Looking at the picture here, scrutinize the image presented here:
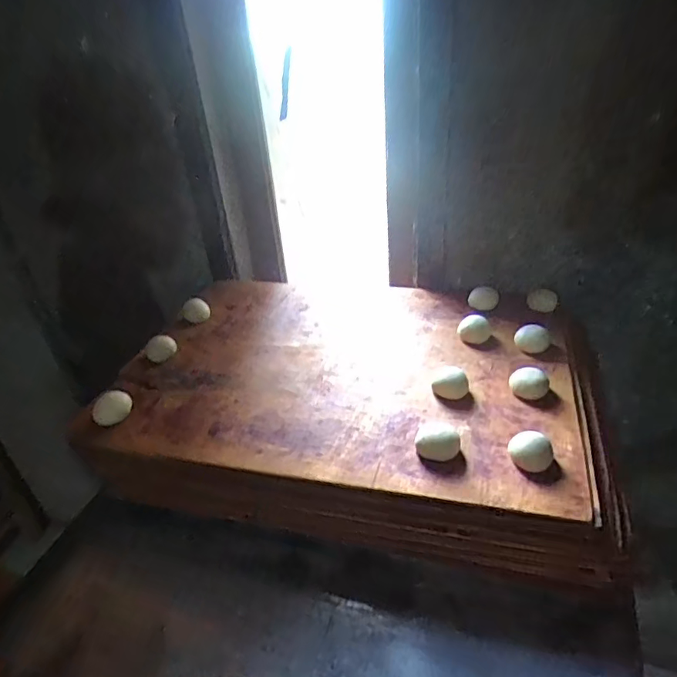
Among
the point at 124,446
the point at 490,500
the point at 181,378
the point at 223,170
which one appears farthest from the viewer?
the point at 223,170

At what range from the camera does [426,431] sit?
0.55m

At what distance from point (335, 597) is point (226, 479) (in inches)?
6.84

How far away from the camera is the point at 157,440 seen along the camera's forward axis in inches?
23.94

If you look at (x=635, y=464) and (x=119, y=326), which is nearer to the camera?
(x=635, y=464)

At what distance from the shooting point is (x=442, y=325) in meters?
0.77

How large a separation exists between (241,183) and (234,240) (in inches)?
4.34

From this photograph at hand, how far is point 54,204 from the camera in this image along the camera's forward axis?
43.03 inches

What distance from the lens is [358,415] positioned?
0.61 metres

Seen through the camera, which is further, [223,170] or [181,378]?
[223,170]

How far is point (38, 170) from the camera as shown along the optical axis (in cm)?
105.2

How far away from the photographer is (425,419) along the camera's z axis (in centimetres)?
59.8

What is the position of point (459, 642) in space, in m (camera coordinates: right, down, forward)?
(0.114, 0.288, 0.480)

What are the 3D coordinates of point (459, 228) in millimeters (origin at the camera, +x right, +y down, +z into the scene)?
(206, -186, 860)

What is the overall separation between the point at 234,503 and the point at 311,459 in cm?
11.6

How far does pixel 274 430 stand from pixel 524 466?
28.3cm

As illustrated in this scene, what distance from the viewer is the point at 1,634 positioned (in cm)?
50.0

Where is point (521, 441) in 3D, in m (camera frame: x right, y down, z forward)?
(0.192, 0.108, 0.530)

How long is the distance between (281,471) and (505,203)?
546 mm

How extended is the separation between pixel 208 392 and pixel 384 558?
12.06 inches

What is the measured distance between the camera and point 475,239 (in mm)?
892

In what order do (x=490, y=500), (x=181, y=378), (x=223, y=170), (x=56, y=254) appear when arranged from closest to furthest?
1. (x=490, y=500)
2. (x=181, y=378)
3. (x=223, y=170)
4. (x=56, y=254)

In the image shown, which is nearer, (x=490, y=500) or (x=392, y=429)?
(x=490, y=500)
